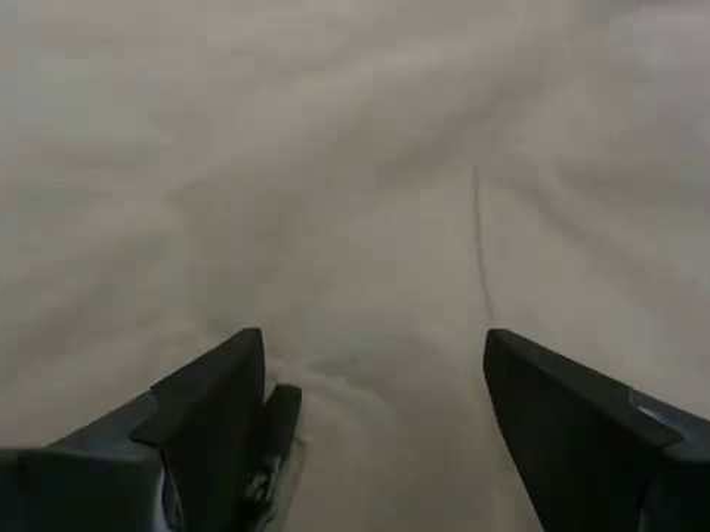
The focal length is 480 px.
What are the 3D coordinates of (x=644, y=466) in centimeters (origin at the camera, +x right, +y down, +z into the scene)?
(3.6, 2.5, 6.1)

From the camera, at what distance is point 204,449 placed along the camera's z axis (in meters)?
0.07

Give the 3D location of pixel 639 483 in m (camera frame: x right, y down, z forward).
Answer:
(0.036, 0.028, 0.062)

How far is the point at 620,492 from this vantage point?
65mm

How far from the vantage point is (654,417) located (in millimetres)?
67

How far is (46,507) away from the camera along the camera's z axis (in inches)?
1.45

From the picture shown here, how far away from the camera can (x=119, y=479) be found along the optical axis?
47 mm

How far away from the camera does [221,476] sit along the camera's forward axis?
0.253ft

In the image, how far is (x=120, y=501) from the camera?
0.05m

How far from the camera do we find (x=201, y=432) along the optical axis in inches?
2.70

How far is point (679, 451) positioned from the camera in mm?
58

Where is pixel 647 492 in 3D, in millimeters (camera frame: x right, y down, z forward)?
(36, 28, 61)
